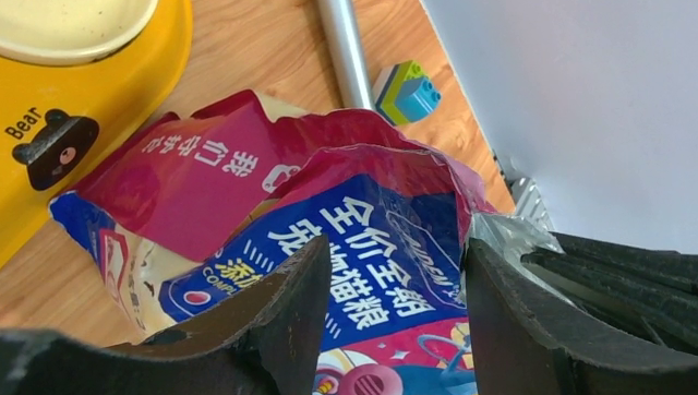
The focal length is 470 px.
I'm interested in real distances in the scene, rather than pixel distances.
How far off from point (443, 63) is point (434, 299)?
18.07 inches

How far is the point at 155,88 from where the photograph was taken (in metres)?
0.354

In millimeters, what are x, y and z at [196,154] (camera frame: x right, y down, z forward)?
(-86, -25, 279)

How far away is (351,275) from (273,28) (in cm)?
30.1

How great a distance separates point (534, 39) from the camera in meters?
0.601

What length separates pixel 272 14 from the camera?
0.441 meters

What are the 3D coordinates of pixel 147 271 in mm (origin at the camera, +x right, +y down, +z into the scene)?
(-99, 37, 246)

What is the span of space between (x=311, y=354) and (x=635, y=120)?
634 mm

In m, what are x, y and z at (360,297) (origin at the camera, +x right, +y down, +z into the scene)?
(0.006, 0.048, 0.230)

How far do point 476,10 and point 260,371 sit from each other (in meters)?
0.643

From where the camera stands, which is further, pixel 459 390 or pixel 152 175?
pixel 152 175

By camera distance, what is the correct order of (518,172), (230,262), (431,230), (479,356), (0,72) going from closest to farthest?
(479,356)
(431,230)
(230,262)
(0,72)
(518,172)

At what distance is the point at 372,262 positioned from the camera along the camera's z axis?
0.695ft

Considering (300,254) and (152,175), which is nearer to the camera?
(300,254)

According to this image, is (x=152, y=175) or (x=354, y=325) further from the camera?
(x=152, y=175)

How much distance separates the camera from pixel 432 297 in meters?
0.217

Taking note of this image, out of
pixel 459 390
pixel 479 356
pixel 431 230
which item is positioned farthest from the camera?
pixel 459 390

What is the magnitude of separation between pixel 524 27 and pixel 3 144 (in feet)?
1.846

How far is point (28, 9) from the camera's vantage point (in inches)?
11.60

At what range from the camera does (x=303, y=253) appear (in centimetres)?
12.7

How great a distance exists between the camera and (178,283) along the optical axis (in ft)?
0.742

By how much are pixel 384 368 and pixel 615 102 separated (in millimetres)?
528

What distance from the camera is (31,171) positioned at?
0.940 feet
